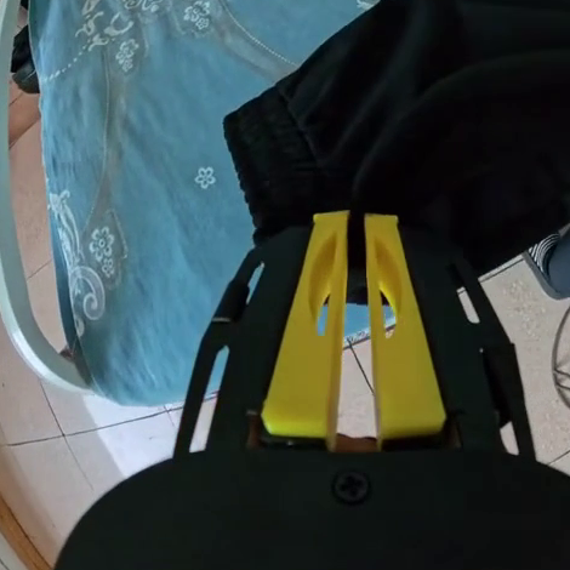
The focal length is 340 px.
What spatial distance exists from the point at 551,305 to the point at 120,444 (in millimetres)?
2001

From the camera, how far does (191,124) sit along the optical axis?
46.3 centimetres

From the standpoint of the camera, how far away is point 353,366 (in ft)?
3.76

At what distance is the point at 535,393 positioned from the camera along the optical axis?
1.03m

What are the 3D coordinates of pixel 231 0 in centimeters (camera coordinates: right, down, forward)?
(-11.4, -46.2, 44.5)

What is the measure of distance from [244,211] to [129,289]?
0.712 ft

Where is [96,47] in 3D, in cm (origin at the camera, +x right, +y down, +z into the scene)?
(-39.1, -42.7, 51.1)

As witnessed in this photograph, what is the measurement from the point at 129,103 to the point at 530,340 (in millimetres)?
1364

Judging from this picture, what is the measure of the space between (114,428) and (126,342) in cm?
137.1

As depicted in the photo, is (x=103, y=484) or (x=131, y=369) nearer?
(x=131, y=369)

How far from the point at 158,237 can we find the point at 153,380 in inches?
8.45

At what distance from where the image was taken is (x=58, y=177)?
53.5 centimetres

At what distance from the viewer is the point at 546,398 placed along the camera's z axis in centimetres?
101.8

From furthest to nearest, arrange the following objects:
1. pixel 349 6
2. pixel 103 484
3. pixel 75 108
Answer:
pixel 103 484, pixel 75 108, pixel 349 6

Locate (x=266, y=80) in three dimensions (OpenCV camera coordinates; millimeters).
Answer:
(-37, -287, 434)

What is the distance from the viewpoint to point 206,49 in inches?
17.93

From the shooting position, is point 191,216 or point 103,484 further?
point 103,484

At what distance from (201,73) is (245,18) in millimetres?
116

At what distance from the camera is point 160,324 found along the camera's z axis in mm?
491

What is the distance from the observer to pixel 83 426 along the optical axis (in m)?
1.61

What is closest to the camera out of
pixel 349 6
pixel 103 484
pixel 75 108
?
pixel 349 6

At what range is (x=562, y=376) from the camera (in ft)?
3.25

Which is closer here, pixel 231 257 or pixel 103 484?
pixel 231 257
